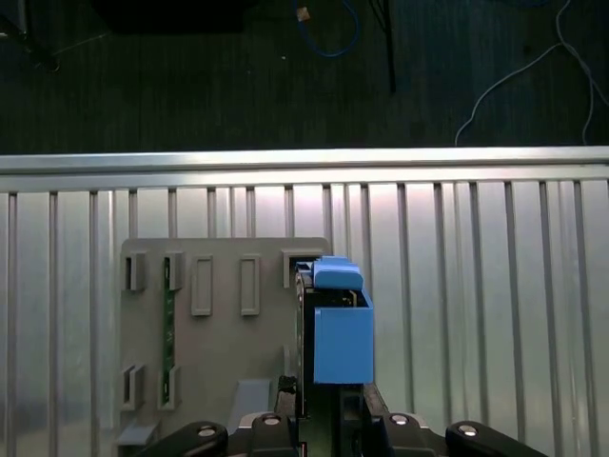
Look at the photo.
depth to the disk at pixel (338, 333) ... 0.117 m
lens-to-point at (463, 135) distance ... 1.242 m
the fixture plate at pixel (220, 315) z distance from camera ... 0.369 m
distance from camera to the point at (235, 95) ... 1.197 m
